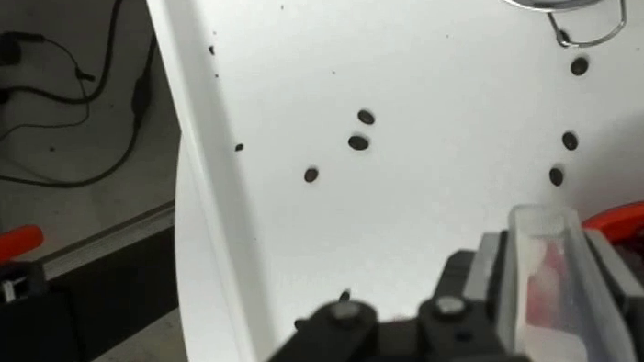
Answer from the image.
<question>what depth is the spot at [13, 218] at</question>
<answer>1609mm</answer>
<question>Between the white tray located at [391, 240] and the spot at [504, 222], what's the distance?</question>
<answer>76mm</answer>
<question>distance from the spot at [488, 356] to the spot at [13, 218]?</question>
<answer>1666mm</answer>
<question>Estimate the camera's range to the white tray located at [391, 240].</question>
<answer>438mm</answer>
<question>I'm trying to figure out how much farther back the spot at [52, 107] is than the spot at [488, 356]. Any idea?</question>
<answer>1414mm</answer>
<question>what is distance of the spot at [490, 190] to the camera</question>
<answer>406mm</answer>
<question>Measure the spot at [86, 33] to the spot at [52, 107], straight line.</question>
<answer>185mm</answer>
